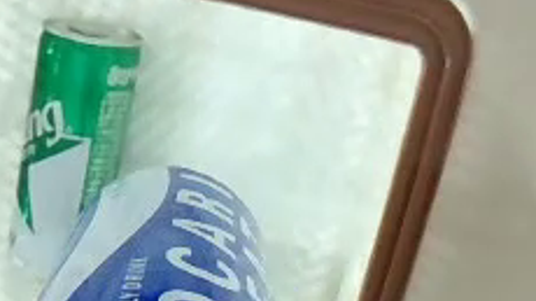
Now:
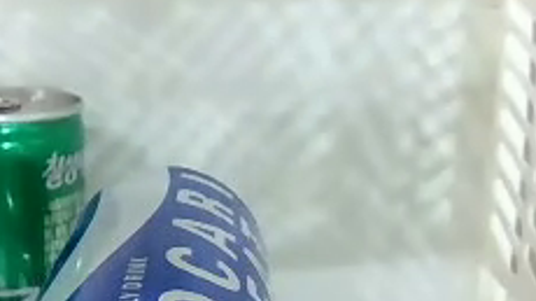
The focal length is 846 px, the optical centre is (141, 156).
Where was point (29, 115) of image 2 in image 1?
[109, 42]
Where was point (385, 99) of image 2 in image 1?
[330, 79]
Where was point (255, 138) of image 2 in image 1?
[245, 85]
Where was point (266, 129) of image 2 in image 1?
[253, 81]
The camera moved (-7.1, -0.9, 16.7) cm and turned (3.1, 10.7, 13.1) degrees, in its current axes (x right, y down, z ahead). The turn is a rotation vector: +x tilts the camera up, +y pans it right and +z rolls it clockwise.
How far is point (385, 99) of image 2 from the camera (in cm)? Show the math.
Match in image 1: (330, 79)
Lens distortion: too large to triangulate
Estimated depth ≈ 26.2 cm
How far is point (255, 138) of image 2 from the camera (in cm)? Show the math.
Match in image 1: (245, 85)
Lens distortion: small
Corrected for the turn = (245, 85) rotated by (-3.1, -10.7, -13.1) degrees = (74, 127)
Disparity in x = 74 - 255 = -181 px
Pixels from centre = 74 - 141 = -67 px
Depth = (focal length * move right - pixels from centre * move ahead) / disparity = (846 * (-7.1) - (-67) * 16.7) / (-181) = (-6006.6 - (-1118.9)) / (-181) = -4887.7 / (-181) = 27.0 cm
